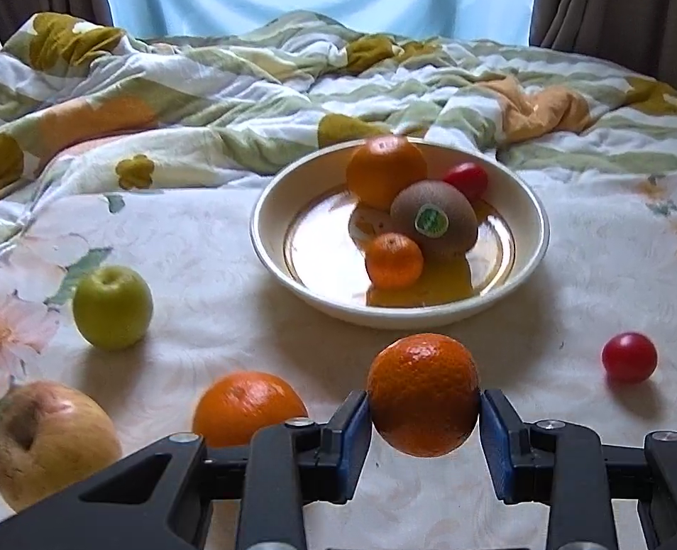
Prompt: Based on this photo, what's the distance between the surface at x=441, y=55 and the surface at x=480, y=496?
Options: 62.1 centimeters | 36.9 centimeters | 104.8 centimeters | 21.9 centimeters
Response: 104.8 centimeters

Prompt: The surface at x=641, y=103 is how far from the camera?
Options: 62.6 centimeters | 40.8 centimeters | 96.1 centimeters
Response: 96.1 centimeters

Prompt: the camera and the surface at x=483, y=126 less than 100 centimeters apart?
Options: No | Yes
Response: Yes

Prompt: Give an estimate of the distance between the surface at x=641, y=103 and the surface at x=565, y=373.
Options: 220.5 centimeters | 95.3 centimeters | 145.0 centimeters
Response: 95.3 centimeters

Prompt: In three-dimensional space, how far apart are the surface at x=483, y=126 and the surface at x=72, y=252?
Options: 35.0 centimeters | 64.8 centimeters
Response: 64.8 centimeters

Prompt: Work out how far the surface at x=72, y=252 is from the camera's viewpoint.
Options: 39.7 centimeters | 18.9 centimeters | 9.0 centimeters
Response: 39.7 centimeters

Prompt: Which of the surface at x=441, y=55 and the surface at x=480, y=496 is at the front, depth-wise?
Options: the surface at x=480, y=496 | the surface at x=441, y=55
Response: the surface at x=480, y=496

